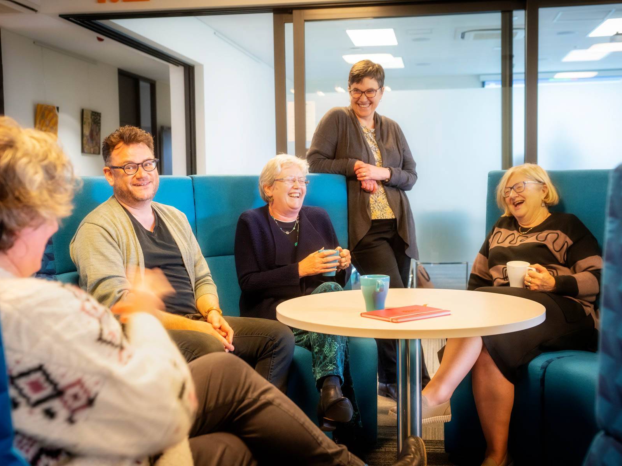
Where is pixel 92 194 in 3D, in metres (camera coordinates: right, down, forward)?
(-0.83, -0.15, 2.26)

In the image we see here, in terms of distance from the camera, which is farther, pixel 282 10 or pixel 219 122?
pixel 219 122

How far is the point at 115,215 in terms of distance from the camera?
2.04 metres

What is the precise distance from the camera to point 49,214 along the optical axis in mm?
858

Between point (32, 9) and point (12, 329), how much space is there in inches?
178

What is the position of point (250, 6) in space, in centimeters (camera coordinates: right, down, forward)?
(-42, -157, 413)

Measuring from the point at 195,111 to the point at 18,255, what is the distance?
18.1ft

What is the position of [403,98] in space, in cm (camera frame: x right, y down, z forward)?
(65, -95, 417)

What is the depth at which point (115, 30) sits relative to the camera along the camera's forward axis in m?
4.89

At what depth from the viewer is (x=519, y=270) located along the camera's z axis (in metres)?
1.98

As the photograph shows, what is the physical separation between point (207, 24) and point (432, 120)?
2843mm

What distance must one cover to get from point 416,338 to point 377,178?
5.46 ft

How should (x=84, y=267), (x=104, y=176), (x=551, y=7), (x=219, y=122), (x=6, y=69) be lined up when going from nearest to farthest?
(x=84, y=267) < (x=104, y=176) < (x=551, y=7) < (x=6, y=69) < (x=219, y=122)

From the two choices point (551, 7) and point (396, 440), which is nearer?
point (396, 440)

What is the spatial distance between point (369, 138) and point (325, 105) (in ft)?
3.62

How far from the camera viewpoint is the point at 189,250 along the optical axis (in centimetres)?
223

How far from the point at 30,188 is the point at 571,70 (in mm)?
4087

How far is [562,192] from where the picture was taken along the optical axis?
237 centimetres

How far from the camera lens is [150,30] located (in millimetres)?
5188

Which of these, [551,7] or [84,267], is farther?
[551,7]

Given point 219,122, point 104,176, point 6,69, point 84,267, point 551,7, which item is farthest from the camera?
point 219,122

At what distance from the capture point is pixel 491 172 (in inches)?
100

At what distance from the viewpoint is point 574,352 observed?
1.96m
